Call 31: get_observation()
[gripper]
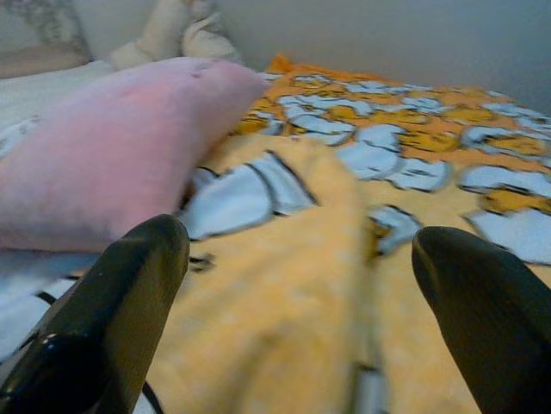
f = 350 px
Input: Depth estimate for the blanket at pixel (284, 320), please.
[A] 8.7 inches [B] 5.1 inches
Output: A
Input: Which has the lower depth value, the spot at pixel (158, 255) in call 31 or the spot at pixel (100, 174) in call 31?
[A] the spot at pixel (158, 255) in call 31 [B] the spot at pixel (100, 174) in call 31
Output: A
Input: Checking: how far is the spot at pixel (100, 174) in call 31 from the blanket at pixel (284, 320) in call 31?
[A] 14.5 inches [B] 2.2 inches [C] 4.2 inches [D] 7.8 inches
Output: D
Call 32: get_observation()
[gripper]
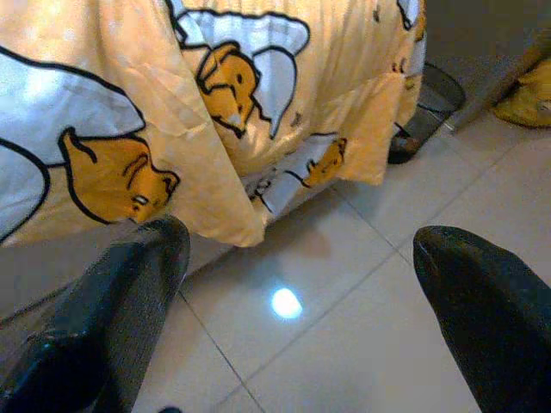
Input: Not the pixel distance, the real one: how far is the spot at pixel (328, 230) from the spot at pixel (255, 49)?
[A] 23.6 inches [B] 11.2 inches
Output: A
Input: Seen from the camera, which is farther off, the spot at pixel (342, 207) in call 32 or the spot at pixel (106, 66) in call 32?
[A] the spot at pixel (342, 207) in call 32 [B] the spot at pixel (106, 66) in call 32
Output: A
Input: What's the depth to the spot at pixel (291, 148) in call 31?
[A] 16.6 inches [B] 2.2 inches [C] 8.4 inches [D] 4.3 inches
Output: A
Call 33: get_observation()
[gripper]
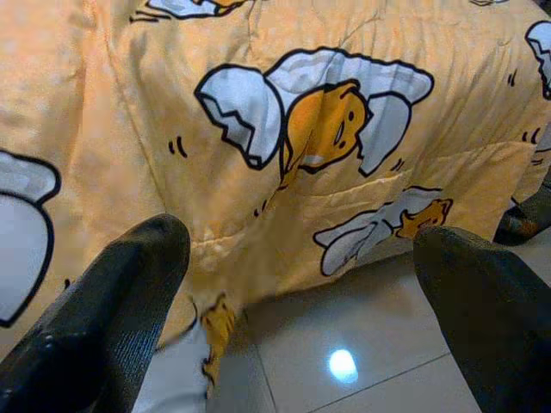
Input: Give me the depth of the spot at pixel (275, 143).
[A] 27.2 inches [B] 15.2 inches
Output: B
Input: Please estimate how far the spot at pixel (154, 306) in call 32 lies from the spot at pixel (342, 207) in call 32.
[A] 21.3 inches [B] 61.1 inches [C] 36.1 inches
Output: C
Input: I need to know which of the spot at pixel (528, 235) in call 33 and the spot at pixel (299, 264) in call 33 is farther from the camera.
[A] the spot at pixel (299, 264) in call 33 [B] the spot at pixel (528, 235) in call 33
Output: B
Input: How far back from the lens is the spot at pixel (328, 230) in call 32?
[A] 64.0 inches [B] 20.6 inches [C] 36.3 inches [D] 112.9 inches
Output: C
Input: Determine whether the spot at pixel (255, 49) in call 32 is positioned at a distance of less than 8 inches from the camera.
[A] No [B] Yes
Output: A
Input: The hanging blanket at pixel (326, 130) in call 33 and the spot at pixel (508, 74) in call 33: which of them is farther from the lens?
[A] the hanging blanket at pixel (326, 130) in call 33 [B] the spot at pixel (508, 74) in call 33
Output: B
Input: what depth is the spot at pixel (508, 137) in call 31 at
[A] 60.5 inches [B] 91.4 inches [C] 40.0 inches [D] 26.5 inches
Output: D
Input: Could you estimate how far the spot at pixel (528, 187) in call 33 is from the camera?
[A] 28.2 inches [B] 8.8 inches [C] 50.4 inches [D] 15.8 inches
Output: A
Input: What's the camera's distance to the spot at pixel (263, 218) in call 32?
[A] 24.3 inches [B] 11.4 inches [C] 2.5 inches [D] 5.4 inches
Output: A
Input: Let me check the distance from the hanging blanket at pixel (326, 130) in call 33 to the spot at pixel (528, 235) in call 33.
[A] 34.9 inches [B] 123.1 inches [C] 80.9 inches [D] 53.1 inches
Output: A
